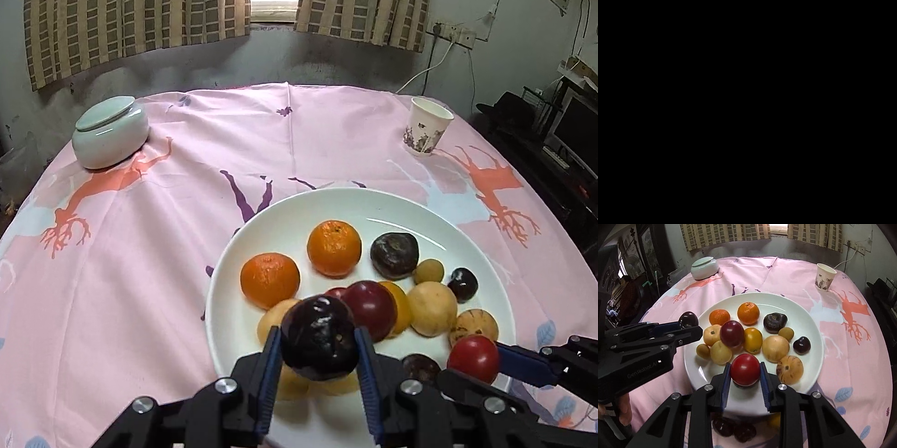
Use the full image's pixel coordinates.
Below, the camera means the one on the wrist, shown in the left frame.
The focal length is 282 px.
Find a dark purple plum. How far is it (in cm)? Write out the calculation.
Pixel: (319, 338)
Edges: (279, 343), (354, 334)
Size in the image = √((354 - 279)² + (343 - 334)²) = 76 px
Actual size ≈ 3.0 cm
Depth = focal length · actual size / size in the image = 282 · 3.0 / 76 = 11.1 cm
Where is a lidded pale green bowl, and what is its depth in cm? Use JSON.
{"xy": [110, 130], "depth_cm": 29.3}
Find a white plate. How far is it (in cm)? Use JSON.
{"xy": [409, 210], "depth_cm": 28.0}
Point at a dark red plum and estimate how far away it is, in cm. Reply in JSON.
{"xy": [370, 309], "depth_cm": 16.5}
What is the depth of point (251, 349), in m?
0.193
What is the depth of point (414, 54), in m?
0.865
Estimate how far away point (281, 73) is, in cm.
88.4
